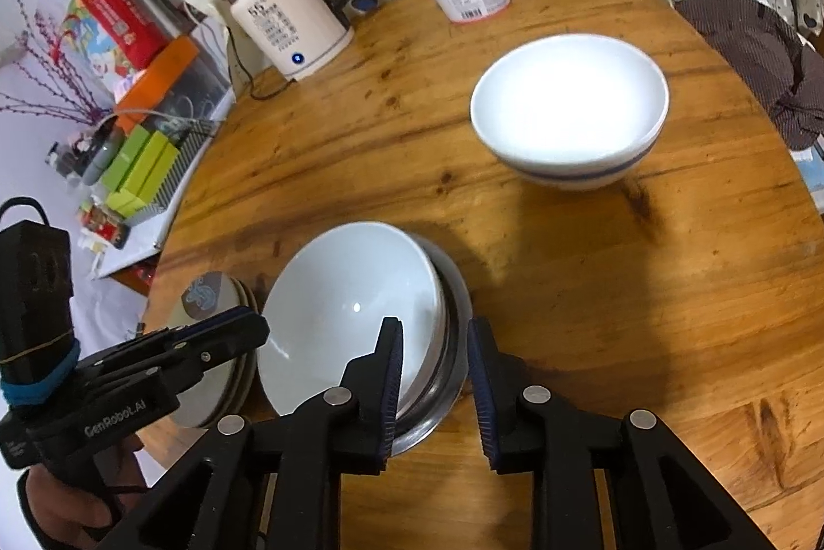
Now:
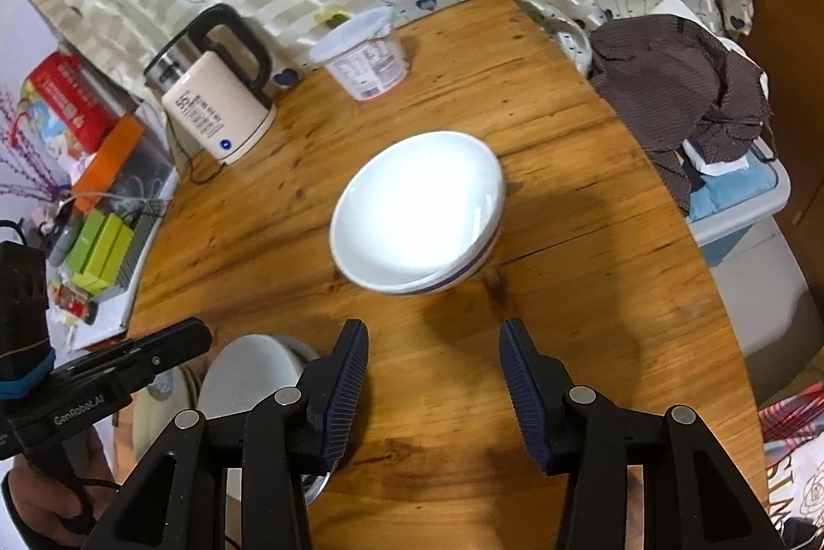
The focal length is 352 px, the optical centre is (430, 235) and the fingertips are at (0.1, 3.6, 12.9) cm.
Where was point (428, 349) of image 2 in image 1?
[565, 258]
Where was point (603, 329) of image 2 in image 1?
[740, 252]
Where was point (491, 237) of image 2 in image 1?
[648, 143]
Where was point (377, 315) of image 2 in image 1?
[502, 219]
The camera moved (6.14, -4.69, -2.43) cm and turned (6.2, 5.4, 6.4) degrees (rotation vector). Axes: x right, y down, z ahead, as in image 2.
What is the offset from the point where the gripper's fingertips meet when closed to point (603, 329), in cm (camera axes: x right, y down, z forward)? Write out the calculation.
Match in image 1: (740, 252)
Lens distortion: too large to triangulate
Depth by eye ≈ 17.7 cm
Right of the camera ≈ 9.8 cm
Down from the camera ≈ 5.3 cm
Offset = (right, down, depth) - fingertips = (9.8, 5.3, 17.7) - (0.1, 3.6, 12.9) = (9.7, 1.7, 4.8) cm
If I closed now, would that point be between the fingertips? no
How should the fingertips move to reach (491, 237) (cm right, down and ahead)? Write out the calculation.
Match in image 1: (648, 143)
Lens distortion: too large to triangulate
Depth by eye ≈ 17.8 cm
Right of the camera = (x - centre x) × depth / focal length = (491 - 430) × 17.8 / 352 = 3.1 cm
Down from the camera = (y - centre y) × depth / focal length = (237 - 235) × 17.8 / 352 = 0.1 cm
Offset = (right, down, depth) - fingertips = (3.1, 0.1, 17.8) - (0.1, 3.6, 12.9) = (3.0, -3.5, 4.9) cm
If I closed now, would that point be between the fingertips? no
